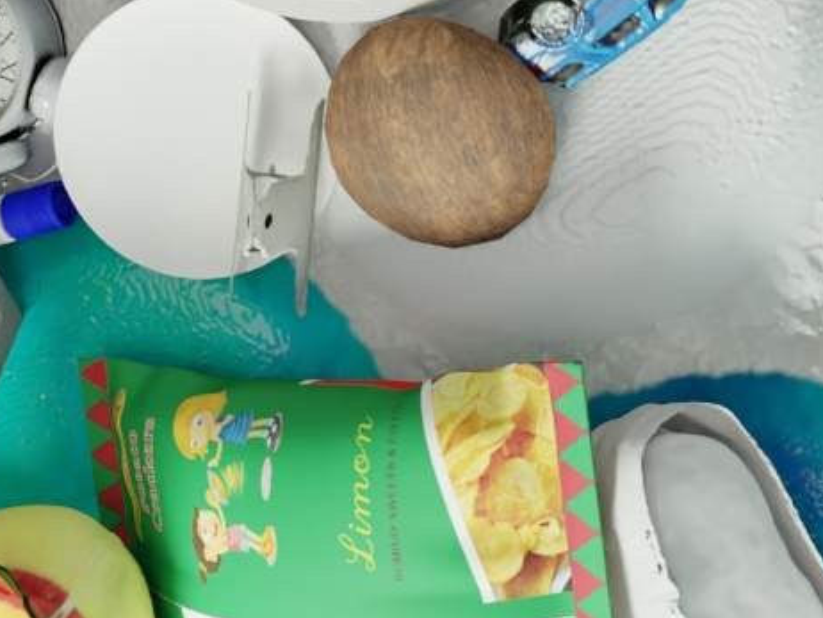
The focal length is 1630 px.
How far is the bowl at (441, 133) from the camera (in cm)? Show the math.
Endpoints: (325, 133), (557, 133)
Physical size: about 9.8 cm
Size in pixels = 557 - 325 = 232 px
Depth = focal length * physical size / size in pixels = 1630 * 9.8 / 232 = 68.9 cm
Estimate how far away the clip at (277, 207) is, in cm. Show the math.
Endpoints: (323, 100), (301, 316)
Physical size: about 9.6 cm
Size in pixels = sqrt((323 - 301)^2 + (316 - 100)^2) = 217 px
Depth = focal length * physical size / size in pixels = 1630 * 9.6 / 217 = 72.1 cm
